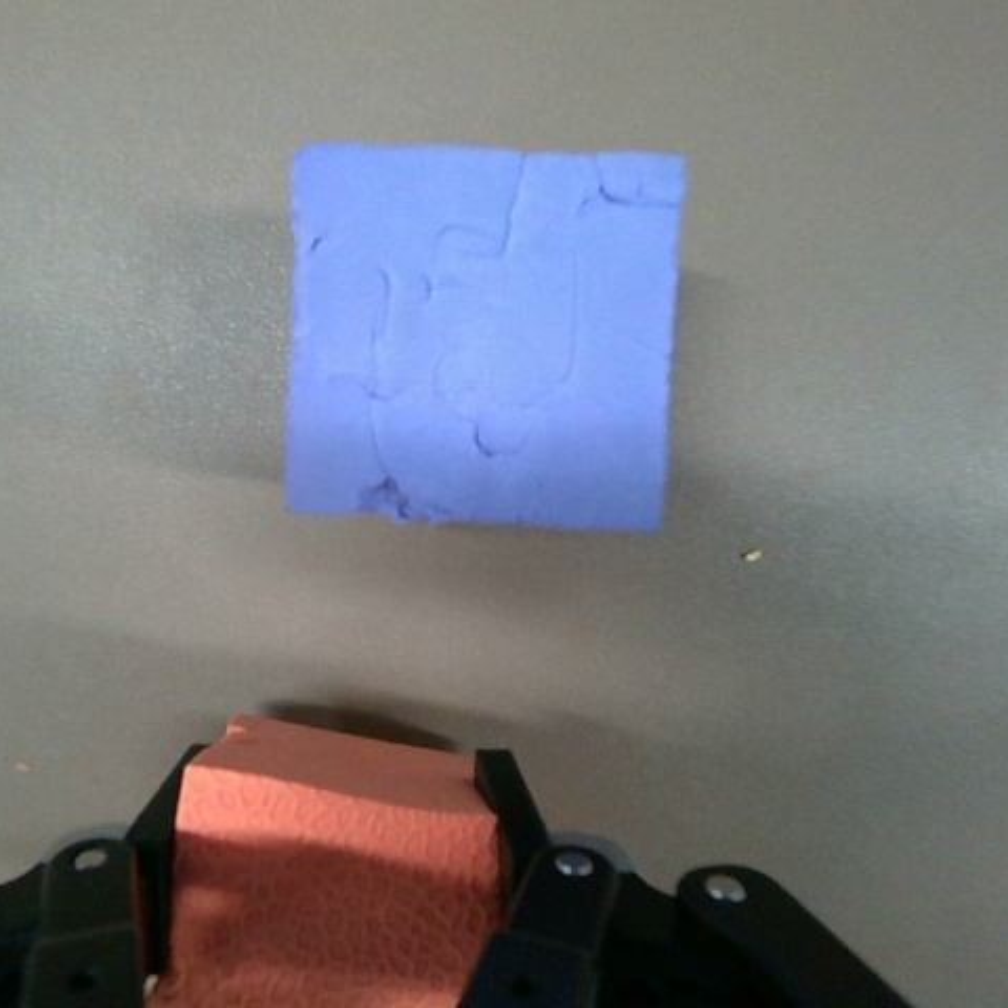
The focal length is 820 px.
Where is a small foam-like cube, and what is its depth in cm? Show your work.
Position in the image: (486, 292)
Edges: (294, 331), (671, 343)
Apparent span = √((671 - 294)² + (343 - 331)²) = 377 px
True span ≈ 6.0 cm
Depth = focal length · true span / apparent span = 820 · 6.0 / 377 = 13.1 cm
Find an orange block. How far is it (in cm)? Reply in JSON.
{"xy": [337, 855], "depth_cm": 12.8}
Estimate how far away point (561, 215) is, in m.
0.127
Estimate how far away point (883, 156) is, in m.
0.179
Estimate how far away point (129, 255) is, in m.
0.186
